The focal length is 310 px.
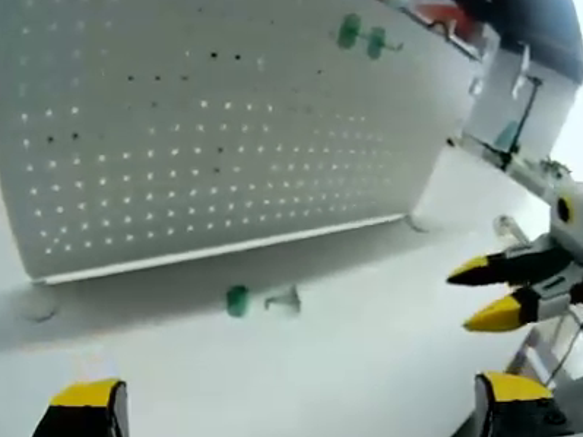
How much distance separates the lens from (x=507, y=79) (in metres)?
3.79

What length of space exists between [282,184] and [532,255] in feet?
1.03

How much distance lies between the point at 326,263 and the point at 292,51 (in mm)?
297

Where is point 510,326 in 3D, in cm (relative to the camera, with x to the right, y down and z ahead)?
(18.3, 8.8, 20.0)

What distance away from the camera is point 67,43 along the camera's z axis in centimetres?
17.9

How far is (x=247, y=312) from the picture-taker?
0.35 meters

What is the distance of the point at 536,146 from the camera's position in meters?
3.69

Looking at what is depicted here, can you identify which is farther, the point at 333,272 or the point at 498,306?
the point at 333,272

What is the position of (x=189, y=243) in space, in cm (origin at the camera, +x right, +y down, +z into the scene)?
(-13.1, 3.1, 38.3)

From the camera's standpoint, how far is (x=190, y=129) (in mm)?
298

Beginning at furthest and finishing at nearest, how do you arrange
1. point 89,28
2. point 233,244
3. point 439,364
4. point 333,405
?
point 233,244 → point 439,364 → point 333,405 → point 89,28

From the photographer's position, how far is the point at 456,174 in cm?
113.9

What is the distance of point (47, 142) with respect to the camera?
21.5 cm

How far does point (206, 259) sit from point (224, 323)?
0.11 metres

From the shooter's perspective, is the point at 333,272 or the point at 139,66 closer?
the point at 139,66

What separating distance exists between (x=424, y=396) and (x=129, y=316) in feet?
1.14

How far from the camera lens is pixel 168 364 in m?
0.26

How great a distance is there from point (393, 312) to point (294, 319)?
148 mm

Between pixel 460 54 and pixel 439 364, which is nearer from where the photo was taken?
pixel 439 364

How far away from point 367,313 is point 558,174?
13.239 ft

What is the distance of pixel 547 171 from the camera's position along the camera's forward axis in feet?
9.39

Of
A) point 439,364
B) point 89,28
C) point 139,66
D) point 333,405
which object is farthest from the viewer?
point 439,364

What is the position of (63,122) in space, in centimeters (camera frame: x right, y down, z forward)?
(-20.6, -9.1, 21.6)
